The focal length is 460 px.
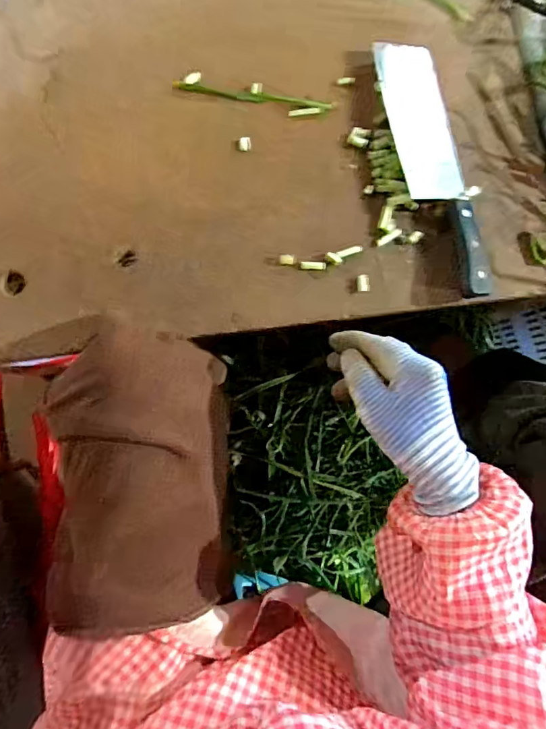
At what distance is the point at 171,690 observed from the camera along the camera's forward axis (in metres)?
0.335

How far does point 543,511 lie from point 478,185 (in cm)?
32.2

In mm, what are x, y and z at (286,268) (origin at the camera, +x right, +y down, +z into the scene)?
(13, -92, 438)

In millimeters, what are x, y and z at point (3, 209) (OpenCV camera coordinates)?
(-237, -137, 406)

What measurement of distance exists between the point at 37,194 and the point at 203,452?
0.277 metres

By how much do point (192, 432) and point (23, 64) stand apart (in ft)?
1.250

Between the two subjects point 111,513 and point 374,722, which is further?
point 111,513

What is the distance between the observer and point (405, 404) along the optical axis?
0.327 m

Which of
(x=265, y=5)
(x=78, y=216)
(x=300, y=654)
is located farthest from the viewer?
(x=265, y=5)

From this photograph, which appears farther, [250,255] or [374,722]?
[250,255]

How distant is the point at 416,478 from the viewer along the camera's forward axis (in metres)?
0.330

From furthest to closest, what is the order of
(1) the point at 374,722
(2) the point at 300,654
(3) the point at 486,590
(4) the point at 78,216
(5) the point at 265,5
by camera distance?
1. (5) the point at 265,5
2. (4) the point at 78,216
3. (2) the point at 300,654
4. (3) the point at 486,590
5. (1) the point at 374,722

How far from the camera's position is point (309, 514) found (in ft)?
2.246

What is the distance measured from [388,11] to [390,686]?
64.7 cm

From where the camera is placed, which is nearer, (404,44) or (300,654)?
(300,654)

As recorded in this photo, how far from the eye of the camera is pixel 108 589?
1.065ft

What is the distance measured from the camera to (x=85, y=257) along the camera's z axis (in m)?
0.417

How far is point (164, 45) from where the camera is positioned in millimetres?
447

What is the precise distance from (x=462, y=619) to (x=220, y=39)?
0.546m

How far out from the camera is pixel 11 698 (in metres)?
0.542

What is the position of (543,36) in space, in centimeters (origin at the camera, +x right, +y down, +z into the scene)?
(30.3, -36.7, 50.8)

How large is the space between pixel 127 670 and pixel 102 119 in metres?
0.463

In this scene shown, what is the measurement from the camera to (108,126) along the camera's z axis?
430mm
